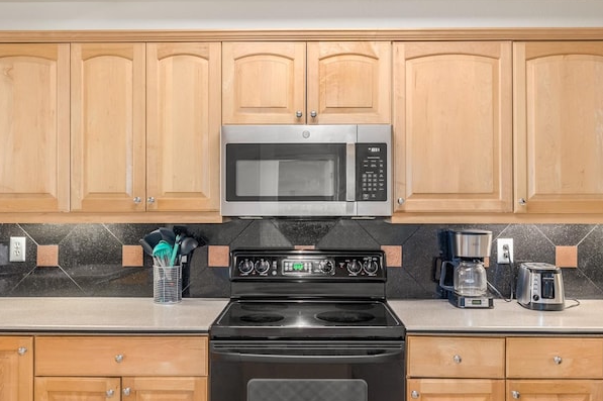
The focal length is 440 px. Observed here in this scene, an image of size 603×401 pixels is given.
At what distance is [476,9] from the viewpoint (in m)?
2.14

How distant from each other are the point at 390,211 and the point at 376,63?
26.6 inches

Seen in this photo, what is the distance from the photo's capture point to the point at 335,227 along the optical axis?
2.33 meters

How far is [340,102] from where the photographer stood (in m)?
2.00

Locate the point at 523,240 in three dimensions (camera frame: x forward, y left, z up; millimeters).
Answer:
(2294, -1153, -210)

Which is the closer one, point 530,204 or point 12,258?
point 530,204

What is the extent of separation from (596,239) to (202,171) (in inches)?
79.7

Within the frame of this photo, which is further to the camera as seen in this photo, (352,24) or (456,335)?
(352,24)

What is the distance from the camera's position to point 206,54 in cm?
202

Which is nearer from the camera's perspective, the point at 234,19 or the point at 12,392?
the point at 12,392

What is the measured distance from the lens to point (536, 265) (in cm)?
210

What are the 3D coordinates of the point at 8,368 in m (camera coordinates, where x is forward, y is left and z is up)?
(1.75, 1.16, -0.66)

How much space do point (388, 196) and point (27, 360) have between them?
161cm

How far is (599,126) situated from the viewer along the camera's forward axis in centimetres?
197

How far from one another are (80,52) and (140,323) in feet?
4.12

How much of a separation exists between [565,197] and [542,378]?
2.59ft

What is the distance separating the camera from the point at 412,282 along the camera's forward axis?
2295mm

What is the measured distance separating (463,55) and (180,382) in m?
1.84

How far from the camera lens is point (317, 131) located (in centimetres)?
196

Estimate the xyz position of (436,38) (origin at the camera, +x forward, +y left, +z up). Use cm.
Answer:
(200, -61, 73)

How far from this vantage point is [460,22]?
7.02 ft
